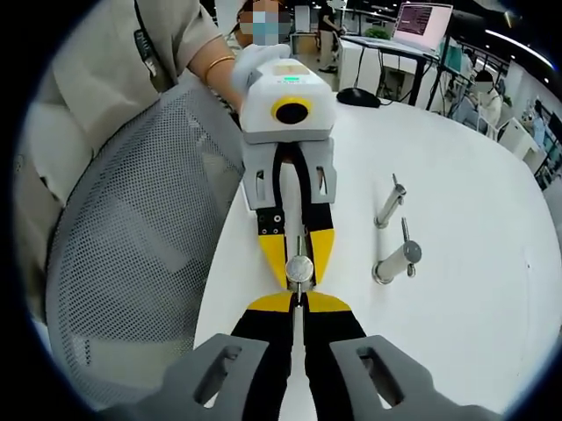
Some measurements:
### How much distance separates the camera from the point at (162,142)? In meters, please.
0.173 meters

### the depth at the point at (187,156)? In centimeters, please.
20.8 centimeters

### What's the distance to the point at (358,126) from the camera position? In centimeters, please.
31.9 centimeters

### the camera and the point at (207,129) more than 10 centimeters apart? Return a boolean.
True

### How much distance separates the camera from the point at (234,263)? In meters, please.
0.189 meters

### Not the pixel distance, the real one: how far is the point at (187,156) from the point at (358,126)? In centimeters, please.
30.3 centimeters

